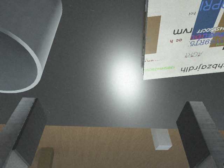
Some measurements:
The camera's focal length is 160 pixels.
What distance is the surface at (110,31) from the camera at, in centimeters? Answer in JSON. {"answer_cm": 21.3}
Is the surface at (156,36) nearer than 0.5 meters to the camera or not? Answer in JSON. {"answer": true}
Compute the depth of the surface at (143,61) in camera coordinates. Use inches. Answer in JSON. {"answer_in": 9.8}
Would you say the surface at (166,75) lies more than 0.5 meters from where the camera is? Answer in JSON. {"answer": false}
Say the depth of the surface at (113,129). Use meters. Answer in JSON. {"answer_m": 2.444}
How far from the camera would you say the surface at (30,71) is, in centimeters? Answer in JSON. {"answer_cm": 14.9}
